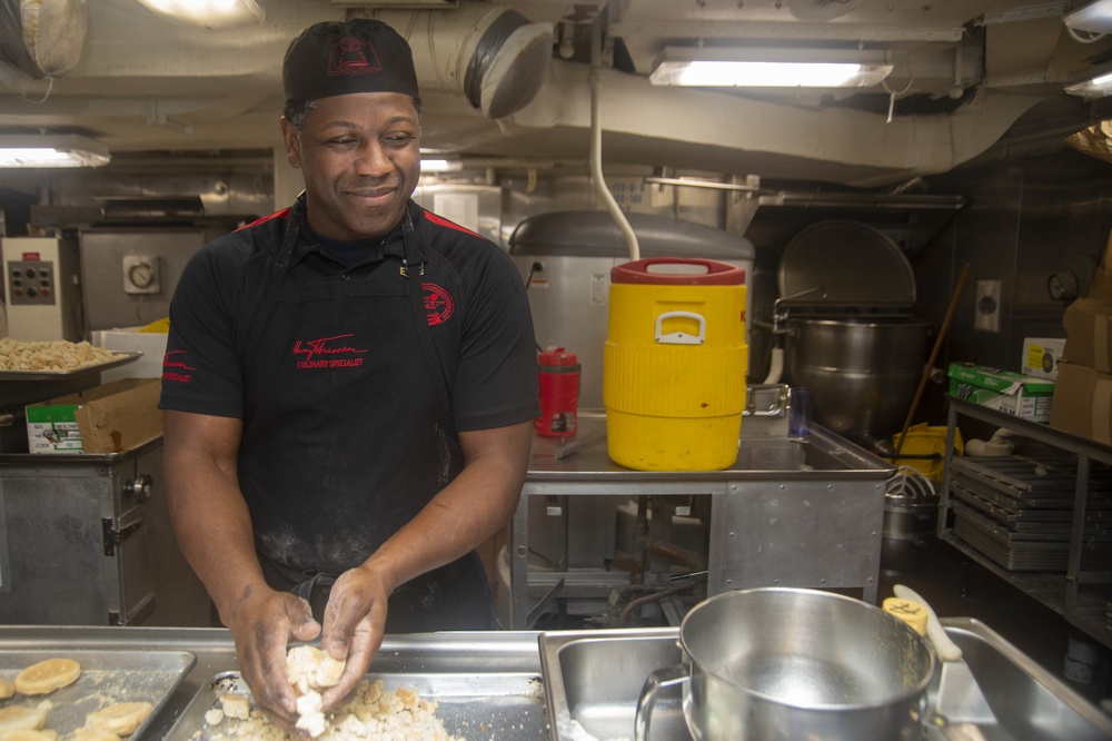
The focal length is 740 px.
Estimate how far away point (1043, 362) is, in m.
3.447
